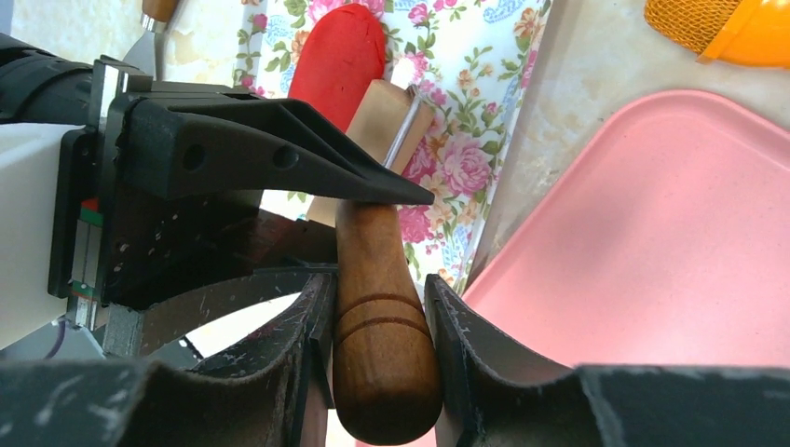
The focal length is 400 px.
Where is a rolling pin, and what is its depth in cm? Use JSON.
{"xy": [385, 365], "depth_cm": 9.1}
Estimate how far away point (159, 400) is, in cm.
3.7
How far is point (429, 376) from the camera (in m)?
0.094
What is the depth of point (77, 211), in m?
0.106
